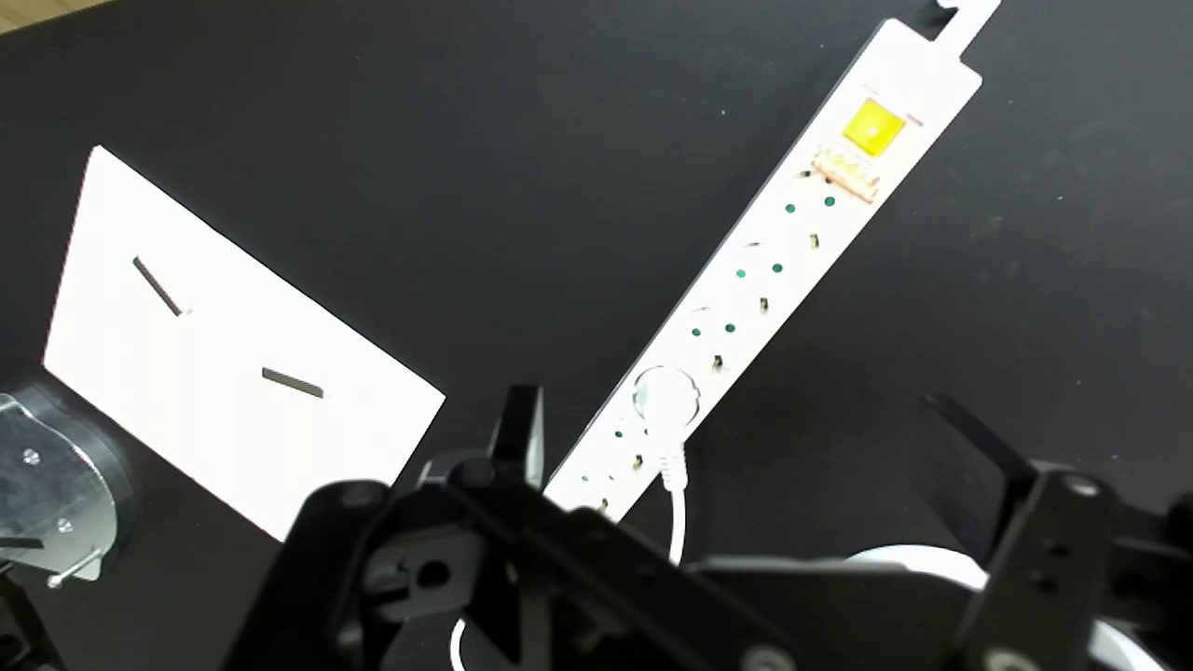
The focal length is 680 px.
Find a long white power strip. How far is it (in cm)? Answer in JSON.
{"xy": [905, 89], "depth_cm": 31.0}
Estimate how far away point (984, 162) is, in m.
0.34
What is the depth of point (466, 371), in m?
0.47
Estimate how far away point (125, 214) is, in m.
0.49
